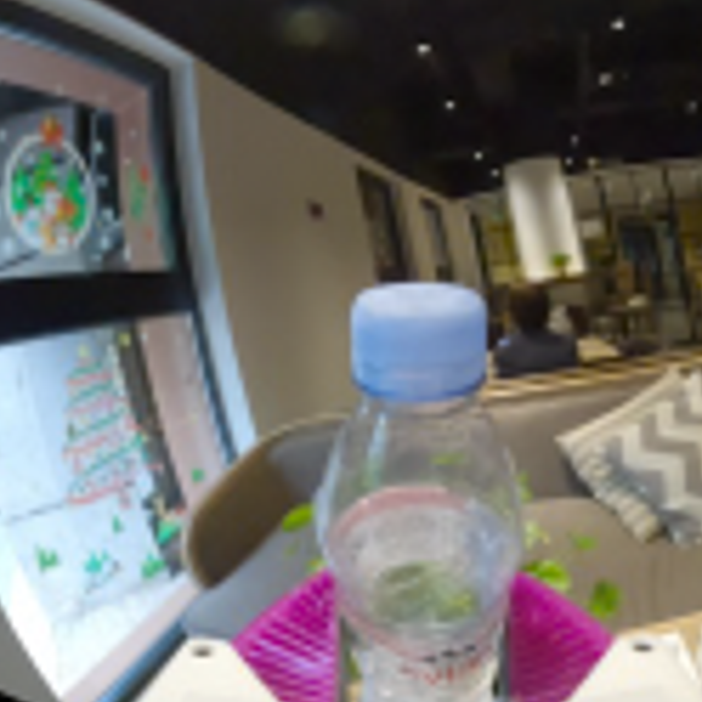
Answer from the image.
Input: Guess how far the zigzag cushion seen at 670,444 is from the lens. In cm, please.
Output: 103.4
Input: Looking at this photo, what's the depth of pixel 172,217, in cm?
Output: 175.8
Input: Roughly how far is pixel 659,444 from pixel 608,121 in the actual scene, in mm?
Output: 5137
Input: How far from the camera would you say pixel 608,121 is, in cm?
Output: 470.1
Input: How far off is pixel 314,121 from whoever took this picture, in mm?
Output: 2971
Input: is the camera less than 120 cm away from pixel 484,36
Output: No
